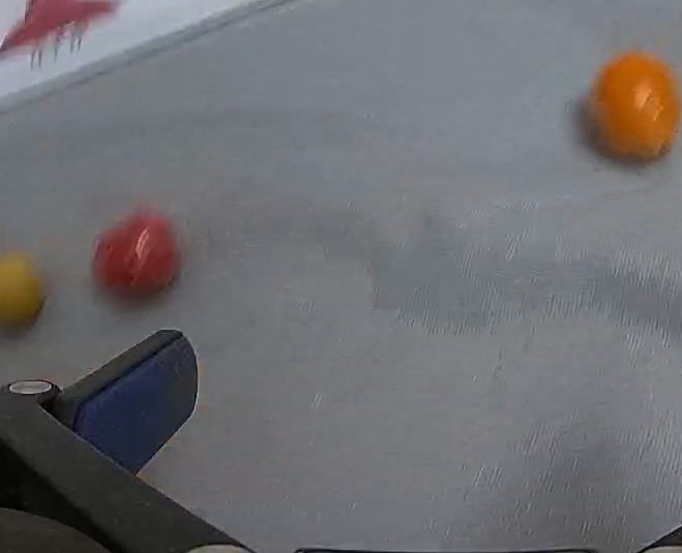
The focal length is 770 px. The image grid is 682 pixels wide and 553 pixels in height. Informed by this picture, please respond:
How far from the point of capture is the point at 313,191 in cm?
28.5

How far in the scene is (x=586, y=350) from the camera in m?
0.216

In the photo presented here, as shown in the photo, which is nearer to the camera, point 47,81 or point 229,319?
point 229,319

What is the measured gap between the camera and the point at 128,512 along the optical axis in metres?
0.071

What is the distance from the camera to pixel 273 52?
1.153ft

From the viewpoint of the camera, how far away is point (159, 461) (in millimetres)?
224

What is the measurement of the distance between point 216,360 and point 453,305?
77mm

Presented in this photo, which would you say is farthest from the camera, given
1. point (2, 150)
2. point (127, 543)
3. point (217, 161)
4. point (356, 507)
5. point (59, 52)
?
point (59, 52)

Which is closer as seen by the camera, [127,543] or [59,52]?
[127,543]

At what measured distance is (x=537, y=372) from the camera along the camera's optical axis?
0.216 metres

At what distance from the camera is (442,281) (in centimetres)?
24.6

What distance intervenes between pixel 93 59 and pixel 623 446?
32.3 cm

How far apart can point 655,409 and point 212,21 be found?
29.4 cm

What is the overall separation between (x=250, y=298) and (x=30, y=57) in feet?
0.792

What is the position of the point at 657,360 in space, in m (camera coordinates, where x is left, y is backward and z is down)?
(-0.089, -0.207, 0.026)

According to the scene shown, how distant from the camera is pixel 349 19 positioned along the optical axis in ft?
1.173

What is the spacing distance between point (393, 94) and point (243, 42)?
9.4 cm

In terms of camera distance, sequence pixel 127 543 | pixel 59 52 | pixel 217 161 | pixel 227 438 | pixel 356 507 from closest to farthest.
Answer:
pixel 127 543 → pixel 356 507 → pixel 227 438 → pixel 217 161 → pixel 59 52

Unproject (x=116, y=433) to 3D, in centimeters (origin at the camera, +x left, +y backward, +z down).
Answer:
(3.2, -10.6, 2.3)

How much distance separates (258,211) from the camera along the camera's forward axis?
0.933 ft

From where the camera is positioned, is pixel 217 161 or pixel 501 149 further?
pixel 217 161

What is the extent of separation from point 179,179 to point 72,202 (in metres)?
0.049

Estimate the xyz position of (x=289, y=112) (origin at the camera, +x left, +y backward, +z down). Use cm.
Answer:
(2.2, -31.9, -6.8)
